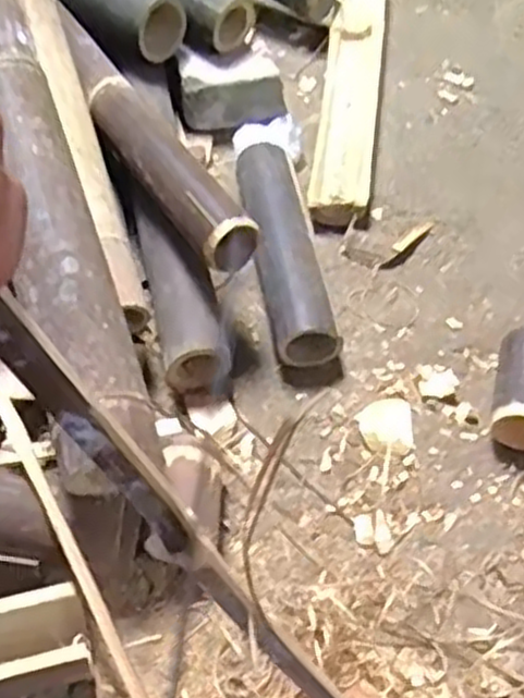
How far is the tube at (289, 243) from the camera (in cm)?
88.0
